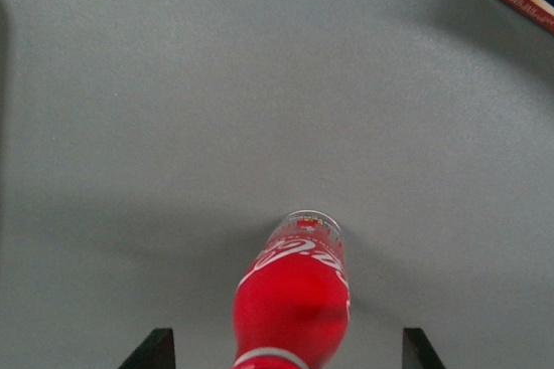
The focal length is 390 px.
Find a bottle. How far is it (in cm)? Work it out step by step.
Position in the image: (292, 308)
Edge pixels: (233, 321), (339, 344)
Apparent size = sqrt((339 - 233)**2 + (344 - 321)**2) = 108 px
Real size ~ 4.2 cm
Distance from the camera = focal length * real size / apparent size = 390 * 4.2 / 108 = 15.2 cm
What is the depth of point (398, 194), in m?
0.28
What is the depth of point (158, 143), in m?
0.28
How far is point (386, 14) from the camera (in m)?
0.26
